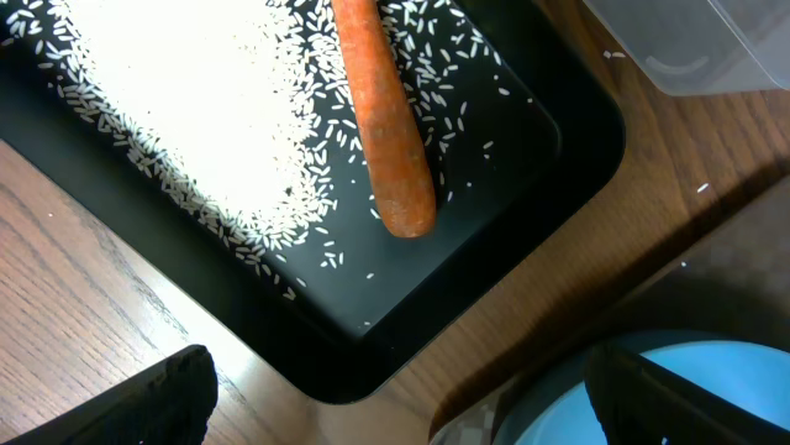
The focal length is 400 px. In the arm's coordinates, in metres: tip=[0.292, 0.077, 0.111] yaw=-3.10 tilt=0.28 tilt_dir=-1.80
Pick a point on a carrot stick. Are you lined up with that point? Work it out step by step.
Carrot stick: pixel (401, 183)
Where the gripper would land: (379, 245)
Gap right in the picture: about 0.009 m
Gap up in the picture: about 0.035 m
Picture right, in the arm's axes = (cos(yaw), sin(yaw)) = (cos(-3.10), sin(-3.10)) = (-0.999, -0.042)
Picture up, in the arm's axes = (-sin(yaw), cos(yaw)) = (0.042, -0.999)
Move = gap right * picture right + gap up * picture up = 0.009 * (-0.999, -0.042) + 0.035 * (0.042, -0.999) = (-0.008, -0.035) m
Target = tip + move = (0.292, 0.077) + (-0.008, -0.035) = (0.284, 0.042) m
Distance to move = sqrt((-0.008)^2 + (-0.035)^2) = 0.036 m
Lined up (within 0.02 m)? 0.036 >= 0.02, so no
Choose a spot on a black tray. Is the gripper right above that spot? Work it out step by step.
Black tray: pixel (338, 354)
Where the gripper would land: (379, 245)
Gap right in the picture: about -0.023 m
Gap up in the picture: about -0.060 m
Picture right, in the arm's axes = (cos(yaw), sin(yaw)) = (cos(-3.10), sin(-3.10)) = (-0.999, -0.042)
Picture up, in the arm's axes = (-sin(yaw), cos(yaw)) = (0.042, -0.999)
Move = gap right * picture right + gap up * picture up = -0.023 * (-0.999, -0.042) + (-0.060) * (0.042, -0.999) = (0.020, 0.061) m
Target = tip + move = (0.292, 0.077) + (0.020, 0.061) = (0.312, 0.138) m
Distance to move = sqrt(0.020^2 + 0.061^2) = 0.064 m
Lined up (within 0.02 m)? 0.064 >= 0.02, so no
